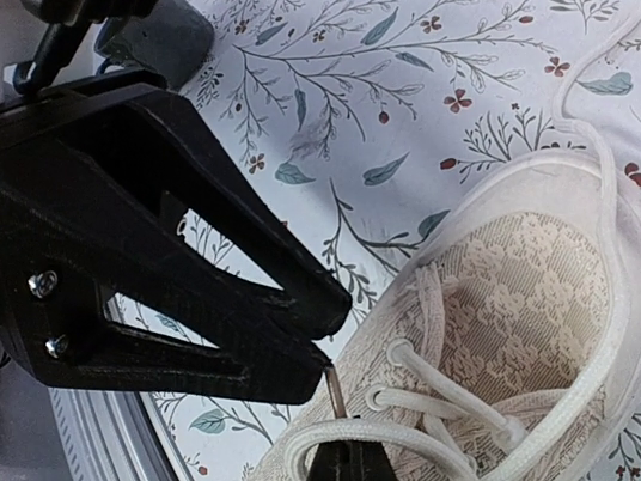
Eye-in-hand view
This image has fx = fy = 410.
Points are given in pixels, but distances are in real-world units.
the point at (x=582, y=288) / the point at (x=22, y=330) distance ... 145 mm.
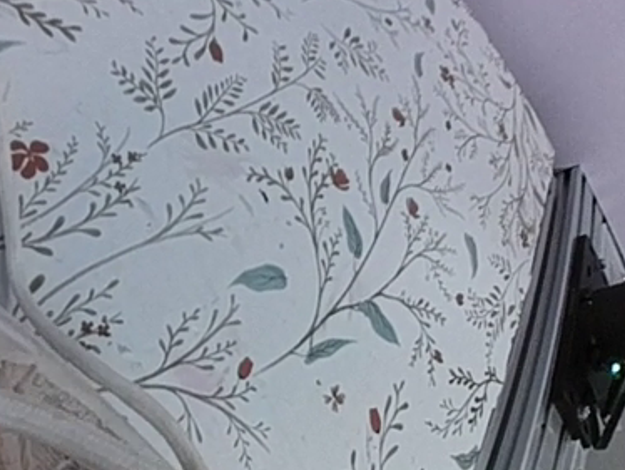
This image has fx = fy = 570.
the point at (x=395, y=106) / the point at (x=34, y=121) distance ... 212 mm.
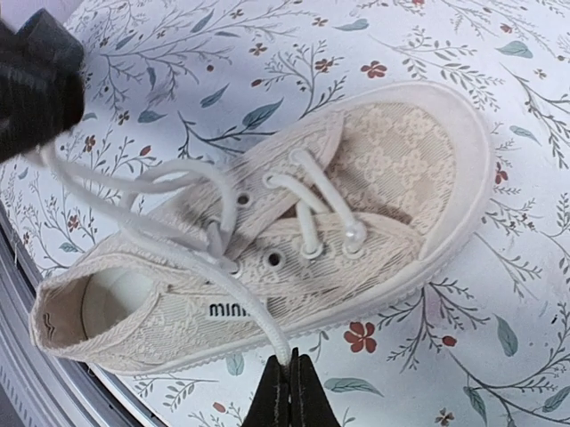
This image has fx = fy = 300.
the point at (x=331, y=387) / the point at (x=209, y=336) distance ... 77 mm.
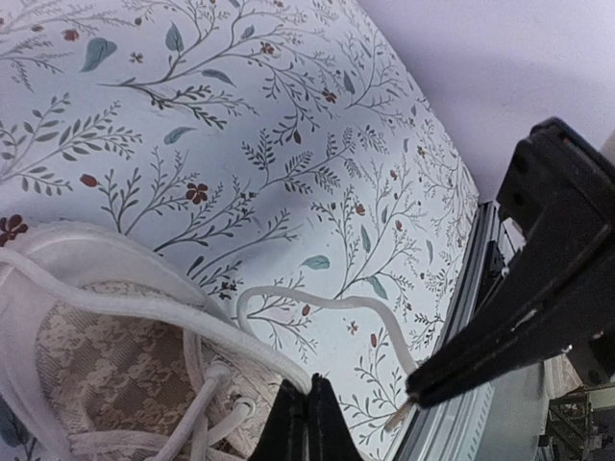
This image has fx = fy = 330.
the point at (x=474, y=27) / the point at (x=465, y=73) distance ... 81 mm.
